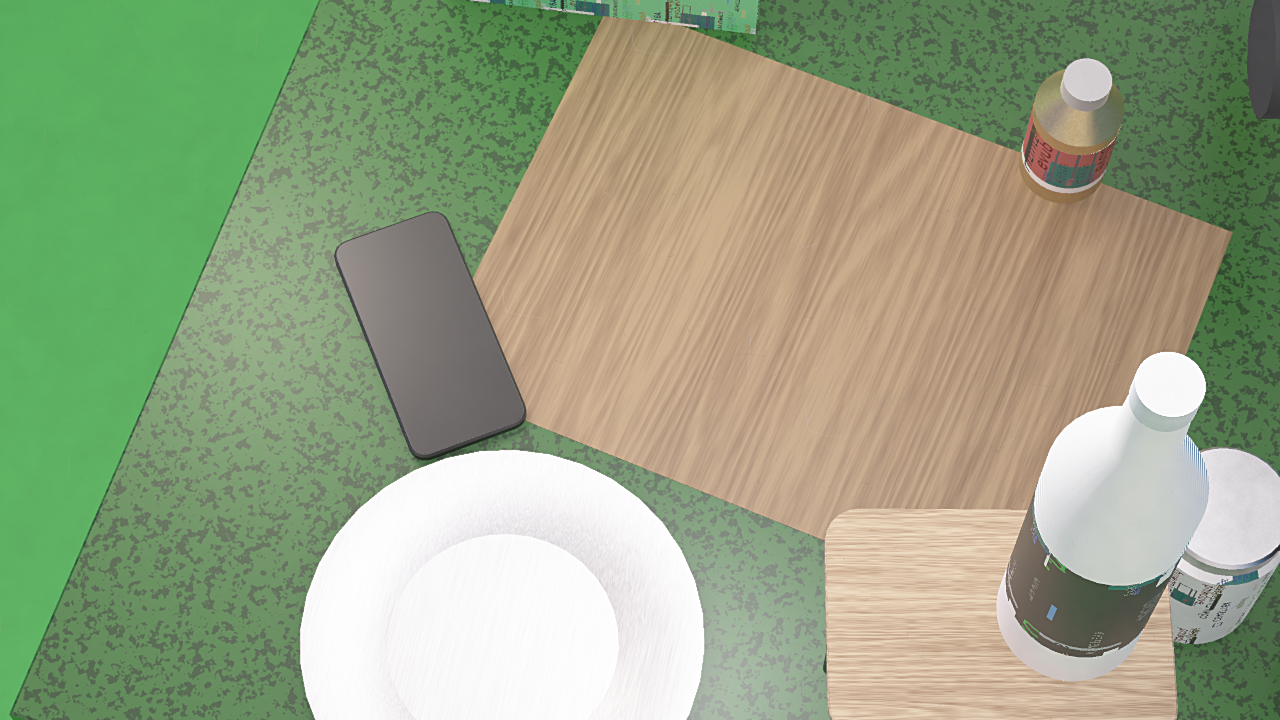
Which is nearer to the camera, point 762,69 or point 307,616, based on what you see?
point 307,616

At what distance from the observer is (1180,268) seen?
6.045 feet

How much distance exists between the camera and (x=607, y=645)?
1.736m

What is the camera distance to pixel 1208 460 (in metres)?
1.646

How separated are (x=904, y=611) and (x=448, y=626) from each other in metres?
0.353

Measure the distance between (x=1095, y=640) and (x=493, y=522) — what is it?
0.468m

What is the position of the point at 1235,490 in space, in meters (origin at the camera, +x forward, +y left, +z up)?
(1.639, -0.339, -0.074)

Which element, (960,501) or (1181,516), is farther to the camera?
(960,501)

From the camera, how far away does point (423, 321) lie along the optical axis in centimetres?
181.6

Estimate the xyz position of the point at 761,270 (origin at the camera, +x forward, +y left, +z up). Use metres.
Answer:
(1.840, -0.078, 0.057)

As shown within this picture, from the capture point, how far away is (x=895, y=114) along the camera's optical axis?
1.886 metres

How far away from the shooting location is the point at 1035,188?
1.858m

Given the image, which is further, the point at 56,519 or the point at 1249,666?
the point at 56,519

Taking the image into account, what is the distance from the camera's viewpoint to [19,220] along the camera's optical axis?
2.832 metres

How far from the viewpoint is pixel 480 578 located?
175.2cm

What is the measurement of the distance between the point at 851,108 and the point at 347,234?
340 mm

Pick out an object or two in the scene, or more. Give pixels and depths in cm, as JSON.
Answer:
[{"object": "phone", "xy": [430, 336], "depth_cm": 181.2}]

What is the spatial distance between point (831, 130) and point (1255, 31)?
293mm
